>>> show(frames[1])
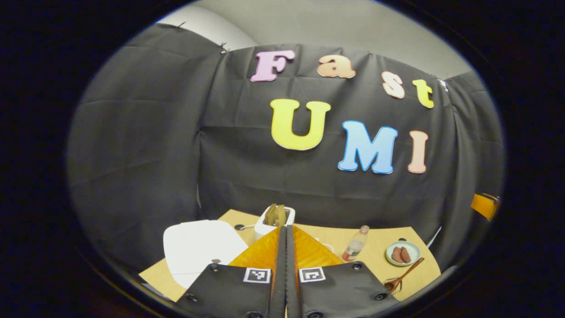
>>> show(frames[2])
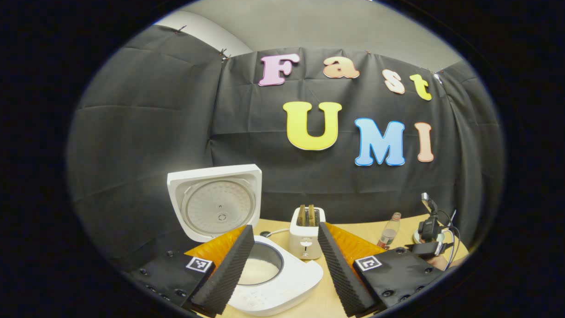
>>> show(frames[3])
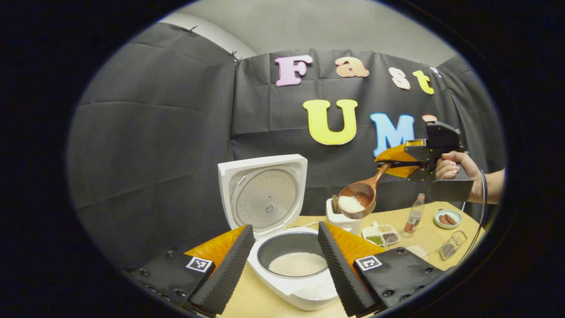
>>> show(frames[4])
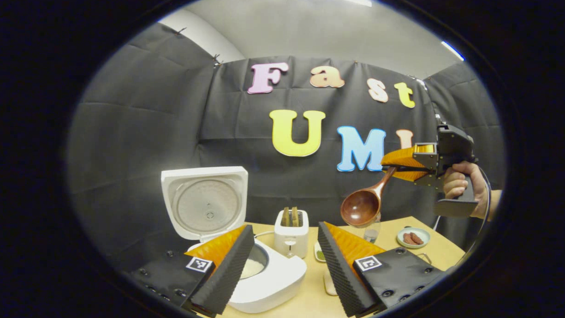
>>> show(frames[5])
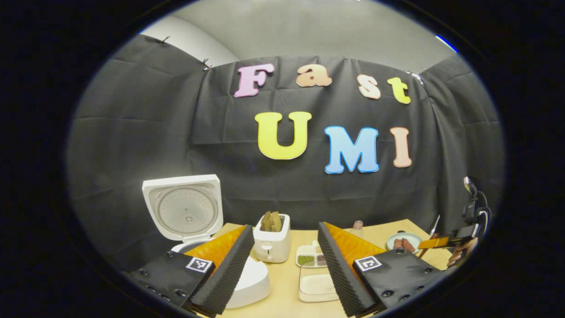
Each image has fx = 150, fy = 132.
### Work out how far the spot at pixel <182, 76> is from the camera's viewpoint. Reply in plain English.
Depth: 75 cm.

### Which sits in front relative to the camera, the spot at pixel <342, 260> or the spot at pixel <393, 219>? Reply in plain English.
The spot at pixel <342, 260> is nearer the lens.

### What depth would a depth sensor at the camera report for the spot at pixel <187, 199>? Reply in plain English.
It's 37 cm away.

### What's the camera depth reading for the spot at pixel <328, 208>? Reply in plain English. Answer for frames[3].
Roughly 58 cm.

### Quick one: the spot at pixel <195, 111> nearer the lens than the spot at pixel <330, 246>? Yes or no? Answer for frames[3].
no

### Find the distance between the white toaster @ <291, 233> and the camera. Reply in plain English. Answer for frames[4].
47 cm or so.

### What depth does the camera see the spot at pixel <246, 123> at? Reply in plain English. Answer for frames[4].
Maybe 92 cm.

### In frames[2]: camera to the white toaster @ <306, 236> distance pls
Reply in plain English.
Close to 44 cm.

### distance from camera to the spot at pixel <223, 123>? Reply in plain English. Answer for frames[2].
It's roughly 92 cm from the lens.

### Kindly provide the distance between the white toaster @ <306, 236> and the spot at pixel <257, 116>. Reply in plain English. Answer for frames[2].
Just about 79 cm.

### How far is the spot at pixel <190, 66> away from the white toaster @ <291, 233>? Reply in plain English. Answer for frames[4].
Close to 130 cm.

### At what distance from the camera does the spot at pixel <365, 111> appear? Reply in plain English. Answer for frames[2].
Approximately 76 cm.

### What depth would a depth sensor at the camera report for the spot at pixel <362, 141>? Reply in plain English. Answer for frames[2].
The spot at pixel <362, 141> sits about 78 cm away.

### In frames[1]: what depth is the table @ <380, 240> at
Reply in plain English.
It's about 54 cm away.

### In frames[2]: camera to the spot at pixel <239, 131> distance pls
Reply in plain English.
Maybe 90 cm.

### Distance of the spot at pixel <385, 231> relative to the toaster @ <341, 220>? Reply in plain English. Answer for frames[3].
Around 32 cm.

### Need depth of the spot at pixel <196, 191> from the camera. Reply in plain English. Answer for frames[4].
Its depth is about 33 cm.

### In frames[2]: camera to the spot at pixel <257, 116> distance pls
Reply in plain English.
88 cm, roughly.

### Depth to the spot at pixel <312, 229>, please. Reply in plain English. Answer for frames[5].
Its depth is about 86 cm.

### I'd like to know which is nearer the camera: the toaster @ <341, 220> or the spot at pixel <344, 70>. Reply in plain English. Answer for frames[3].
I'd say the toaster @ <341, 220>.

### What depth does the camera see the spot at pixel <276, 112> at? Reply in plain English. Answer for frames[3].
Its depth is about 92 cm.

